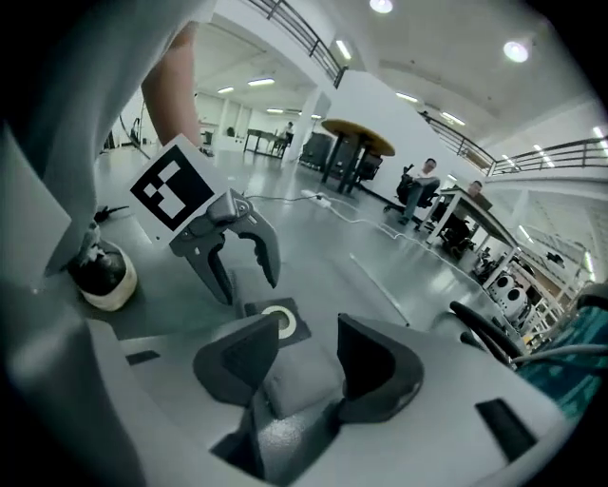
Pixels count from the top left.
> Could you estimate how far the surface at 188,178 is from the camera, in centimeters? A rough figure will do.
9 centimeters
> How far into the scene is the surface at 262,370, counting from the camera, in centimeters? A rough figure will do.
8 centimeters
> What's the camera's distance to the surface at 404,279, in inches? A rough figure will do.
19 inches
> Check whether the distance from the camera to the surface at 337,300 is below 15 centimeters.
no
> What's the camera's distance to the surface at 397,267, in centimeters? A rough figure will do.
55 centimeters
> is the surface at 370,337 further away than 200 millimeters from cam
no
